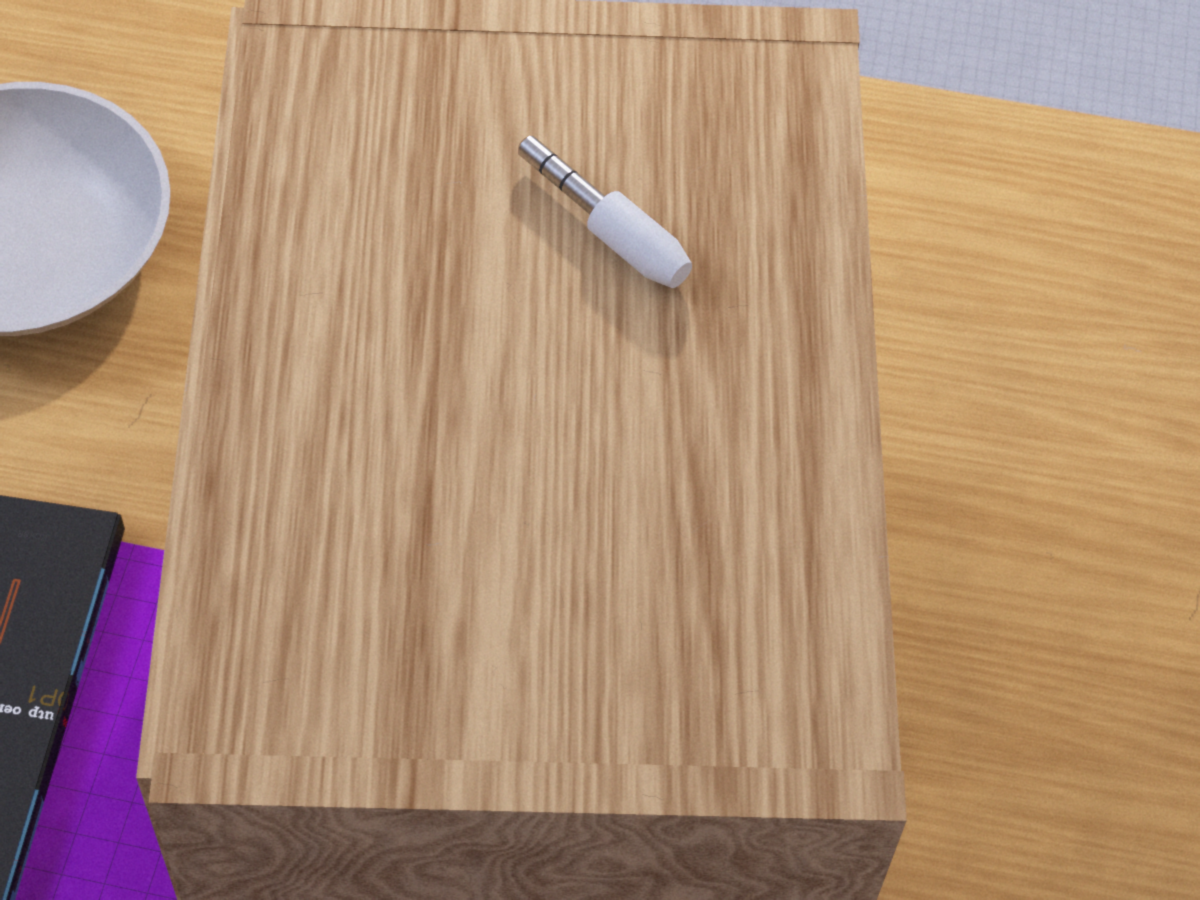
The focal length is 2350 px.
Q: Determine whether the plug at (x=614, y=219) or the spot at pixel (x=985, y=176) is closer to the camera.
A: the plug at (x=614, y=219)
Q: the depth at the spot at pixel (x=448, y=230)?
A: ~604 mm
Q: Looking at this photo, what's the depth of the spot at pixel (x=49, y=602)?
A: ~781 mm
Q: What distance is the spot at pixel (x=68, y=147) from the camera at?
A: ~882 mm
